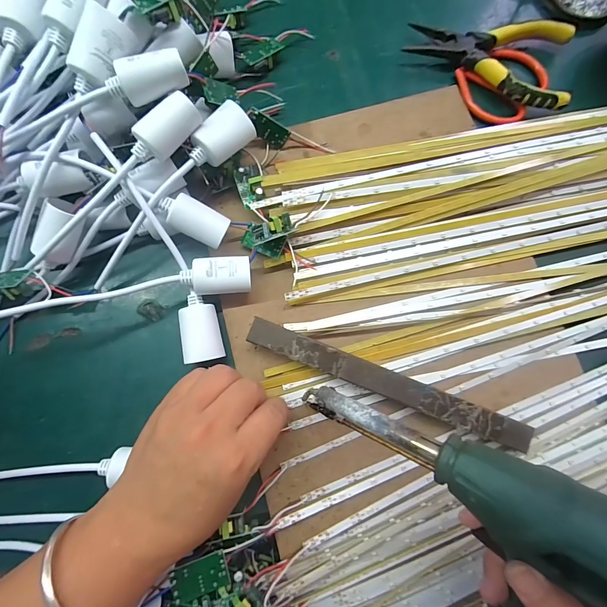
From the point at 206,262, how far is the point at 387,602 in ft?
0.899

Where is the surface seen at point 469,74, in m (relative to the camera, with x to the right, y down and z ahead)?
(0.154, -0.213, 0.306)

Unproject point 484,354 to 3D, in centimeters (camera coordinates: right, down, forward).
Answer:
(14.6, 4.1, 26.6)

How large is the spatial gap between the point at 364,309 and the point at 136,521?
0.203 m

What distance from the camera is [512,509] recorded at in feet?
0.481

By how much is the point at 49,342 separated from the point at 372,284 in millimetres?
274

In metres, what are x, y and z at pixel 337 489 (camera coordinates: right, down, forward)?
(0.025, 0.138, 0.246)

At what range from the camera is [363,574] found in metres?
0.234

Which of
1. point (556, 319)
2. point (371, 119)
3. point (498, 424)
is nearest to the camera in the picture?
point (498, 424)

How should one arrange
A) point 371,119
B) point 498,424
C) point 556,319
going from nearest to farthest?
1. point 498,424
2. point 556,319
3. point 371,119

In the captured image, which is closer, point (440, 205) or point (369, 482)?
point (369, 482)

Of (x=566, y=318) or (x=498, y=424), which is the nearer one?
(x=498, y=424)

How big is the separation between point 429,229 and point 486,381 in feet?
0.429

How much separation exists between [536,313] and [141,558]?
0.317 meters

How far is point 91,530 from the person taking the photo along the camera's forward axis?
0.184m

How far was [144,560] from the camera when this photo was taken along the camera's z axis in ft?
0.586

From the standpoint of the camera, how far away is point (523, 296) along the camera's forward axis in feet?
0.886

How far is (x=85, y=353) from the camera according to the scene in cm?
27.4

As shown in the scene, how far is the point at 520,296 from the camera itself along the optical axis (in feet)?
0.887

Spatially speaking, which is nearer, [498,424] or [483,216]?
[498,424]

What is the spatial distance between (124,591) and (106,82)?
304 mm

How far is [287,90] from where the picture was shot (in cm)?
31.7

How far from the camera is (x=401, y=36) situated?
0.332 m
